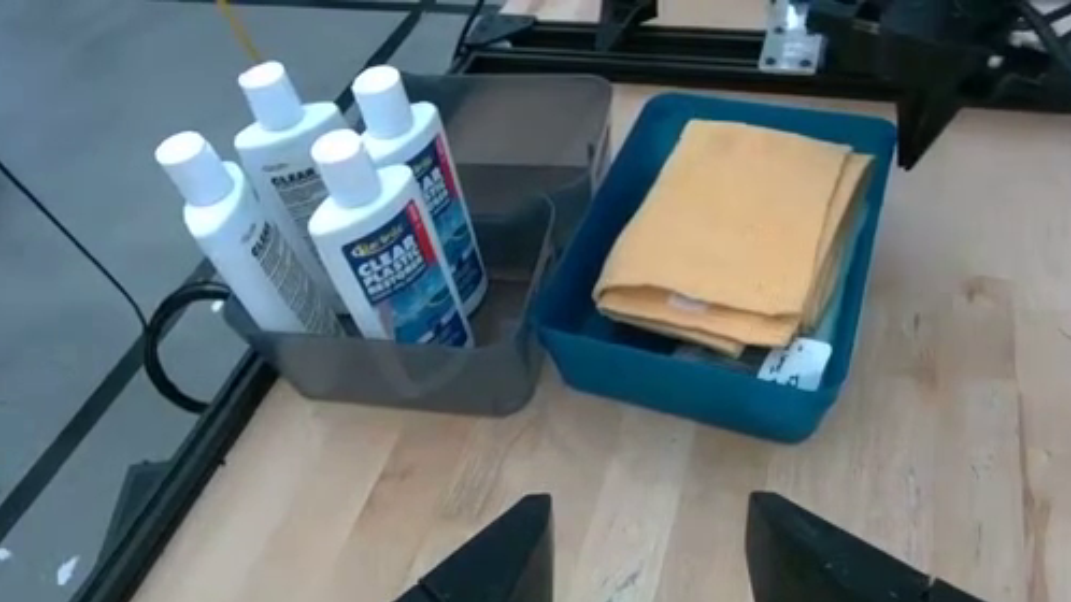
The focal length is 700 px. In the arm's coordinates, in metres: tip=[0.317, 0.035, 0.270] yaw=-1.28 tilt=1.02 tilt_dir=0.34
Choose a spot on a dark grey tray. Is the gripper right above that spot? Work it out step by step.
Dark grey tray: pixel (424, 370)
Spot straight below the gripper: below the picture
Error right in the picture ≈ -0.124 m
Error up in the picture ≈ 0.221 m
Picture right, in the arm's axes = (cos(yaw), sin(yaw)) = (cos(-1.28), sin(-1.28)) = (0.287, -0.958)
Picture up, in the arm's axes = (-sin(yaw), cos(yaw)) = (0.958, 0.287)
Move = error right × picture right + error up × picture up = -0.124 × (0.287, -0.958) + 0.221 × (0.958, 0.287) = (0.176, 0.182) m
Target = tip + move = (0.317, 0.035) + (0.176, 0.182) = (0.493, 0.217) m
Distance to move = √(0.176² + 0.182²) = 0.253 m
Lined up (within 0.02 m)? 0.253 ≥ 0.02, so no
